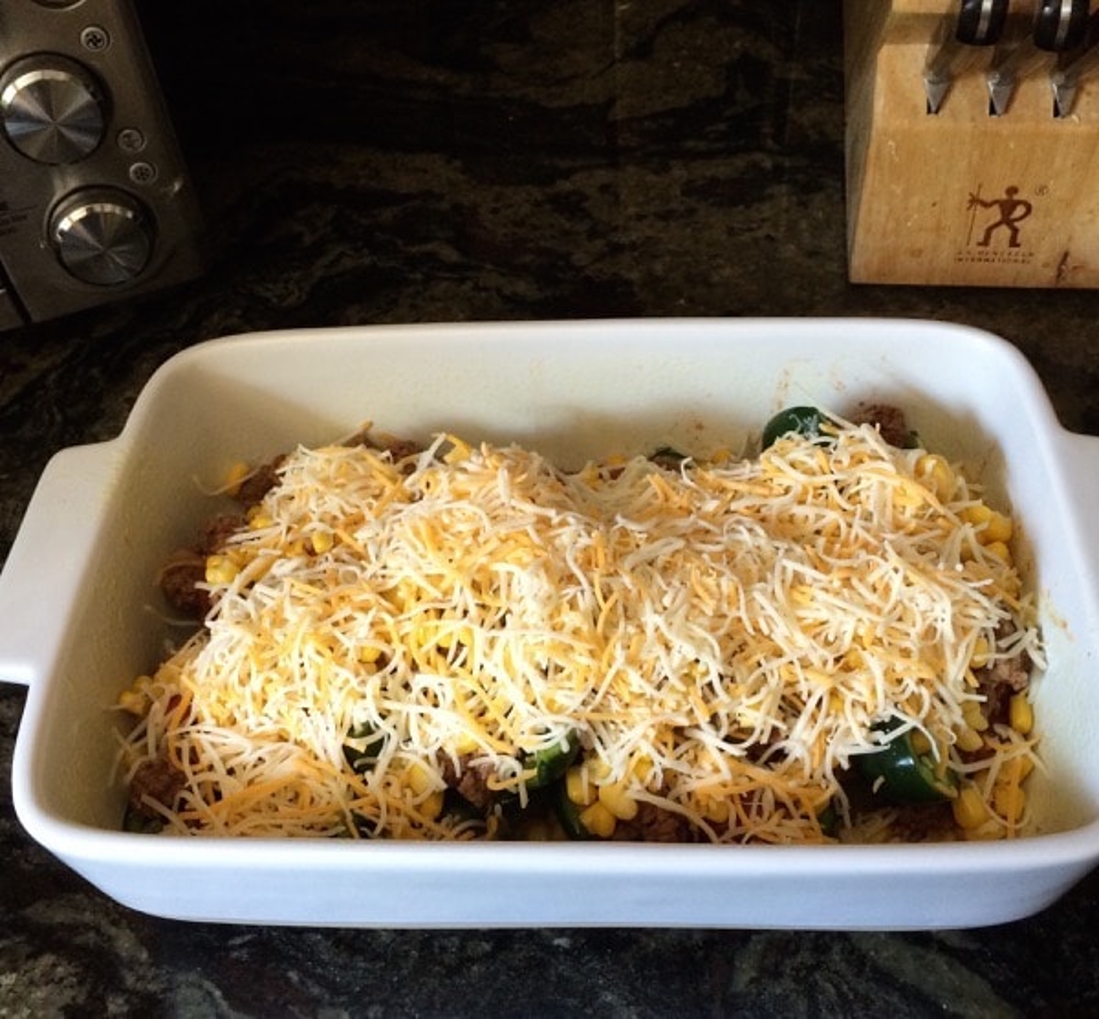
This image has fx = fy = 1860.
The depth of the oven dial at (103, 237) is 26.5 inches.
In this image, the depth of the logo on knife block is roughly 27.8 inches.
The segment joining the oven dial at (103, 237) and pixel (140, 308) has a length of 2.9 inches.
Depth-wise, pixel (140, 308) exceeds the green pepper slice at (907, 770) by 7.5 inches.
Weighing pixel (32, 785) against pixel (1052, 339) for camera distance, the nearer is pixel (32, 785).
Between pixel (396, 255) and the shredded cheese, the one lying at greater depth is pixel (396, 255).
